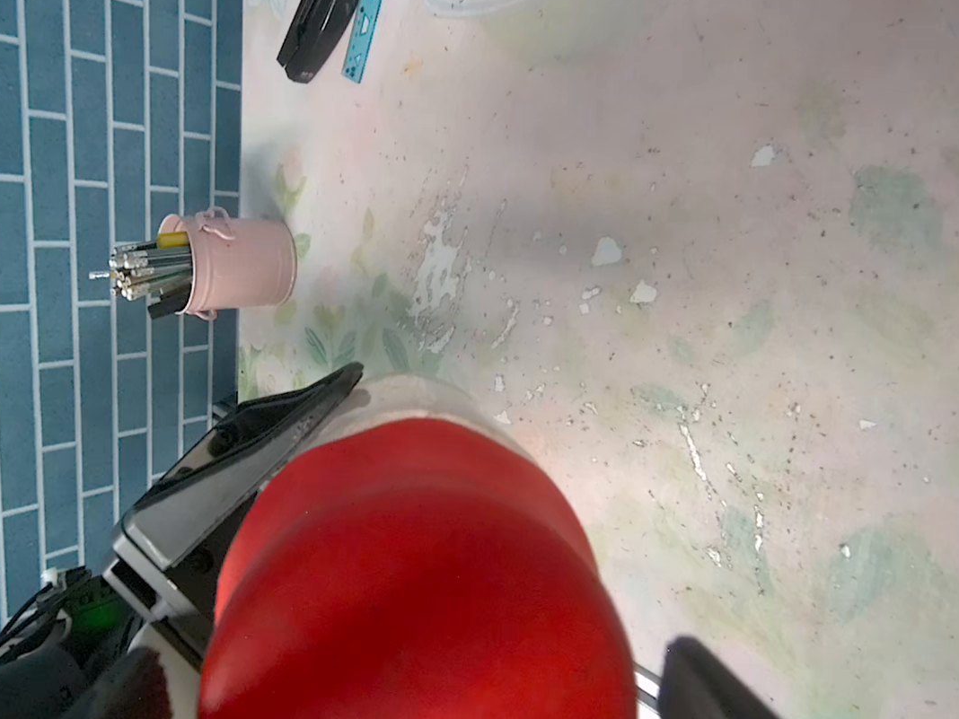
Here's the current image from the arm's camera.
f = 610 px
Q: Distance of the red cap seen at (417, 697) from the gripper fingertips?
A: 12 mm
